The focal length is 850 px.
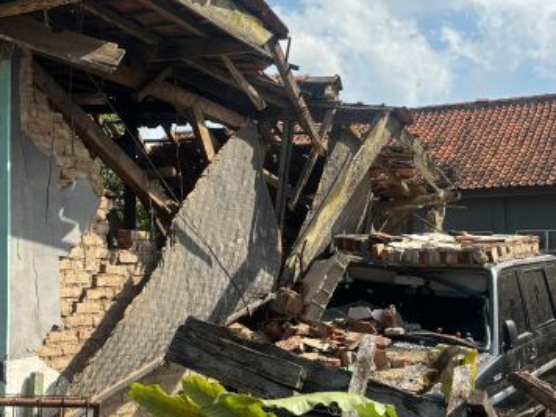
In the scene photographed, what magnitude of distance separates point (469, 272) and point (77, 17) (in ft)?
13.1

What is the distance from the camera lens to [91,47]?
6.17 m

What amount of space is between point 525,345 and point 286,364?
3.53 m

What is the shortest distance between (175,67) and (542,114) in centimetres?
1803

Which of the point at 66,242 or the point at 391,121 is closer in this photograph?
the point at 66,242

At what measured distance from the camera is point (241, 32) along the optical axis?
24.2ft

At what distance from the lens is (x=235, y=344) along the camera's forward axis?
4761mm

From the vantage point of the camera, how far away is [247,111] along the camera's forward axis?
361 inches

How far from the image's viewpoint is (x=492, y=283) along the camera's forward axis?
7233mm

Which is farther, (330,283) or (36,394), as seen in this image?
(330,283)

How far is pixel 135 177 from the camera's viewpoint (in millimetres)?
7446

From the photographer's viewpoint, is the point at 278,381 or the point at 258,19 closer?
the point at 278,381

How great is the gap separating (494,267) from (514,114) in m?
18.1

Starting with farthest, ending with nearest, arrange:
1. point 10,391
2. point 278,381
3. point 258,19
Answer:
point 258,19, point 10,391, point 278,381

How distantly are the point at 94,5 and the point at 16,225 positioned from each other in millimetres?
1881

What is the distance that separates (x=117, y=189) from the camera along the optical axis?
343 inches

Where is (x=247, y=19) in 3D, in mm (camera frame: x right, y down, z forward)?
(-275, -1695, 7551)

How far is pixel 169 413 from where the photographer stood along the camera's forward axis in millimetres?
3897

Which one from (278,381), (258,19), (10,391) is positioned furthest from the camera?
(258,19)

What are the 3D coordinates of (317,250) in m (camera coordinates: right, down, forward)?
(0.41, 0.44, 8.88)

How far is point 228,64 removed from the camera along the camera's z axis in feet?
25.6

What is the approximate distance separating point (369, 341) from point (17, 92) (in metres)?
3.76

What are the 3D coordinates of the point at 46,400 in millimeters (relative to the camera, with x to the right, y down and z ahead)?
(-1457, 1205, 5287)
